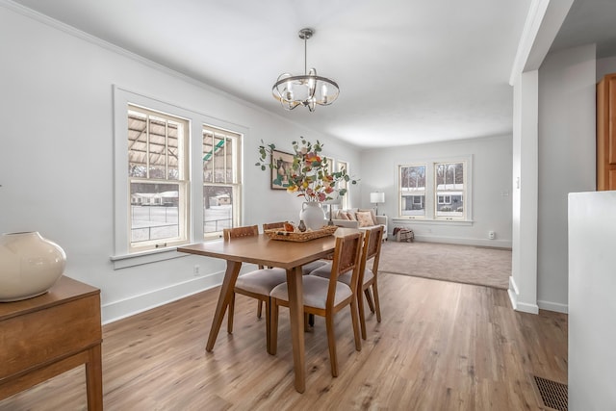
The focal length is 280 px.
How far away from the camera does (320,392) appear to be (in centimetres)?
166

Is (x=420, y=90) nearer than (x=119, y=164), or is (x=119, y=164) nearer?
(x=119, y=164)

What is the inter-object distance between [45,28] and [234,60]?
1467 millimetres

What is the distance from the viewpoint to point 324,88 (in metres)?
2.42

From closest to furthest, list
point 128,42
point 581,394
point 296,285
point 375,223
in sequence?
1. point 581,394
2. point 296,285
3. point 128,42
4. point 375,223

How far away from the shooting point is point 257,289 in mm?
2100

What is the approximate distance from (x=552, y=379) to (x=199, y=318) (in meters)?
2.72

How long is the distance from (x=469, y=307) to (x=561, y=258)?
961 mm

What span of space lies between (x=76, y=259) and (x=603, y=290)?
129 inches

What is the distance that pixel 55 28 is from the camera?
2268 mm

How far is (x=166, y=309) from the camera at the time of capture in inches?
114

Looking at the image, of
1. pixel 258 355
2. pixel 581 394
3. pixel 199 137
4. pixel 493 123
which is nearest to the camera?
pixel 581 394

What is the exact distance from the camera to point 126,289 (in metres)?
2.74

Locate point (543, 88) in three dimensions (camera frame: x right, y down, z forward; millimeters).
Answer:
(2292, -1144, 2766)

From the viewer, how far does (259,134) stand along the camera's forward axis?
4320 millimetres

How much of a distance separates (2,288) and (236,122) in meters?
3.23

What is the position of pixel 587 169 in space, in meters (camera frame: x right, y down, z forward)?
(2.59, -0.33, 2.63)

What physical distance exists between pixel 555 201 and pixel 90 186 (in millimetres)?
4289

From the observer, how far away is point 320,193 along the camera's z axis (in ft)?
8.23

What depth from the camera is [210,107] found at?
11.6ft

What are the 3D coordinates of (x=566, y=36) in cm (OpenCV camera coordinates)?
(225, -148, 248)

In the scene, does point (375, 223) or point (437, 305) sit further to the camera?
point (375, 223)

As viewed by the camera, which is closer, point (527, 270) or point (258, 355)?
point (258, 355)
